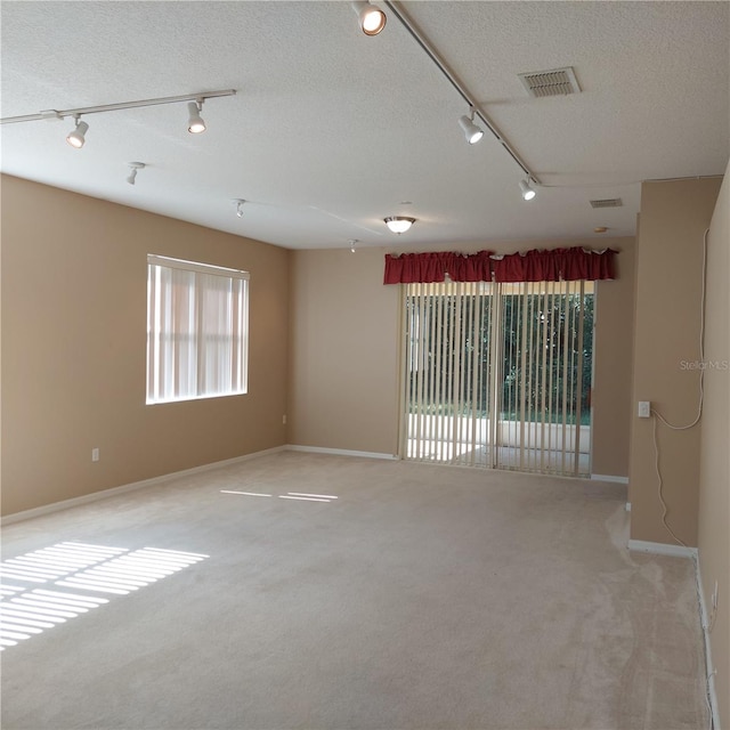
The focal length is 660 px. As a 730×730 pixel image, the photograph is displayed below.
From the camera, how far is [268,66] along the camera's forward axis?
2.89 meters

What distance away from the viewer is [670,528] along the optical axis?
4.58m

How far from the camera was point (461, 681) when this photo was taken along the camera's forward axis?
9.20 feet

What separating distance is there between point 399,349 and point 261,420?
6.36 feet

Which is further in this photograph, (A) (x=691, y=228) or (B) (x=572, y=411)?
(B) (x=572, y=411)

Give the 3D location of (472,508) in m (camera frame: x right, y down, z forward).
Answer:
(0.95, 1.26, 5.81)

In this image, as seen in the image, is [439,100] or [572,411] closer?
[439,100]

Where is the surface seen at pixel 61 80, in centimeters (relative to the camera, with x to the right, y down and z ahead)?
(-143, -134, 309)

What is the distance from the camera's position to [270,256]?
8305 mm

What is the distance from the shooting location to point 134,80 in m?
3.07

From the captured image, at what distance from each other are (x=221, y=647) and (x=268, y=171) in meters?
3.11

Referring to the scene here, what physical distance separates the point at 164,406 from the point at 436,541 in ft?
10.5

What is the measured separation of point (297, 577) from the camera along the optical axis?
13.1 feet

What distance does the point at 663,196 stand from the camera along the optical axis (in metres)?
4.59

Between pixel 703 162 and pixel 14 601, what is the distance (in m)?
4.79

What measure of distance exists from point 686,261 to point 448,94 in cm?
231

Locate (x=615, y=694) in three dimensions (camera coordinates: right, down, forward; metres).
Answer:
(1.04, 1.36, 2.73)

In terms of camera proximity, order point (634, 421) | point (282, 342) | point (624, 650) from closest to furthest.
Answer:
point (624, 650), point (634, 421), point (282, 342)

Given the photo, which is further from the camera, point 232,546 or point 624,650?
point 232,546

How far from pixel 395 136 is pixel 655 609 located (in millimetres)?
3017

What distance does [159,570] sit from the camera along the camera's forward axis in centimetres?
407

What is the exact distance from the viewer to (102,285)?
18.9 ft

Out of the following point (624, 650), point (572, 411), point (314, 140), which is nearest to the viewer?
point (624, 650)
